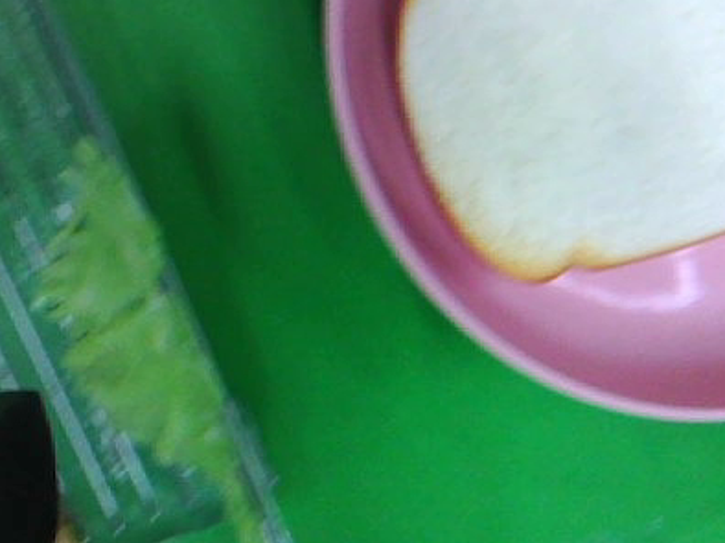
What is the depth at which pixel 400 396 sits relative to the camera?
28.1cm

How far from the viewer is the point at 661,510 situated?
0.30 m

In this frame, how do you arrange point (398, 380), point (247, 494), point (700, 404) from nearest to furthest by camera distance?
point (247, 494), point (700, 404), point (398, 380)

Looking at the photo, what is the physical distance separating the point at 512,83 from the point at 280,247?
0.08 metres

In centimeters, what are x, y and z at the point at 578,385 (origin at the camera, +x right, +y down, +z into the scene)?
(5.9, 3.1, 24.8)

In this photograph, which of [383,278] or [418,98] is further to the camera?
[383,278]

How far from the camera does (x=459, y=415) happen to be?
284 mm

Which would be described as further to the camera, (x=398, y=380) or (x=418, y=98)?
(x=398, y=380)

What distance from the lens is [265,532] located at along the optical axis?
23.7 centimetres

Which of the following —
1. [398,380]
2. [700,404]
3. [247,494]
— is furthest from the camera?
[398,380]

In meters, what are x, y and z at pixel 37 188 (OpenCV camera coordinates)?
(-0.090, -0.023, 0.257)

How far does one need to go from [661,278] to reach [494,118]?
0.08m

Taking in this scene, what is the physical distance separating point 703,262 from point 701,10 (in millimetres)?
78

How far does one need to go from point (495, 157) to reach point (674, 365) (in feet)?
0.28

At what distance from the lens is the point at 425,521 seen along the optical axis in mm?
290

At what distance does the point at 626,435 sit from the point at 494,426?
0.04m

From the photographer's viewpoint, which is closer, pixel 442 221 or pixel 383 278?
pixel 442 221

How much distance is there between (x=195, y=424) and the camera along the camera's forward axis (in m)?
0.26

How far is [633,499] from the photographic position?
0.969 ft

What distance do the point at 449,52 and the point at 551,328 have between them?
8.6 cm

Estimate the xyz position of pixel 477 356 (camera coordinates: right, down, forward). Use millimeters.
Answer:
(36, 26, 281)

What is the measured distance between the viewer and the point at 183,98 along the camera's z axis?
0.841 feet

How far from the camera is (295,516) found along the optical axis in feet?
0.93
